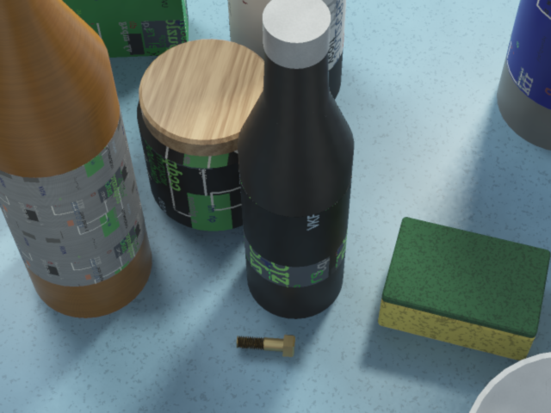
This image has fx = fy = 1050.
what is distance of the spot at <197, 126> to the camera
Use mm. 602 mm
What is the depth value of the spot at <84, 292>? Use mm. 616 mm
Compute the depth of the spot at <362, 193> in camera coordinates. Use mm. 690 mm
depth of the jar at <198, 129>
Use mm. 601 mm
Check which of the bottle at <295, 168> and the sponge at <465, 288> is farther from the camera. The sponge
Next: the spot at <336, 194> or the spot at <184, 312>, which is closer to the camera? The spot at <336, 194>
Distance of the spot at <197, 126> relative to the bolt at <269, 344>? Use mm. 134 mm
